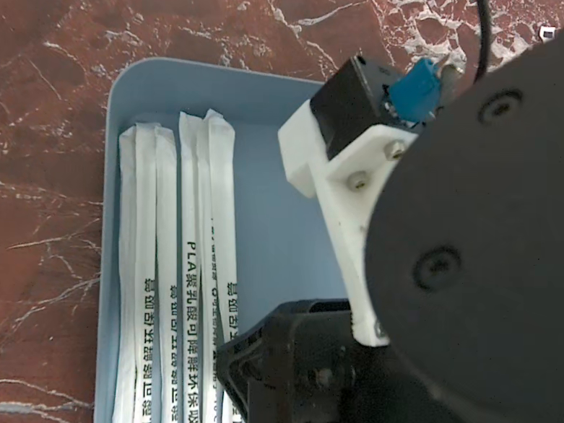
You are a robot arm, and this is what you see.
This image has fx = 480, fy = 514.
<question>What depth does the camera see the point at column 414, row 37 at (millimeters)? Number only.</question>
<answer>350</answer>
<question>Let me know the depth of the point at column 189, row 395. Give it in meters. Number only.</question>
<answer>0.226</answer>
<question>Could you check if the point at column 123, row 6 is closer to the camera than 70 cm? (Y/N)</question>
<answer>Y</answer>
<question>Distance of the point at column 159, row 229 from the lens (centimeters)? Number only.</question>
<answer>23.8</answer>
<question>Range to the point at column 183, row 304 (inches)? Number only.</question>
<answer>9.2</answer>
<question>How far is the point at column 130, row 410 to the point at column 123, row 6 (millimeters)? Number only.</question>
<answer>202</answer>
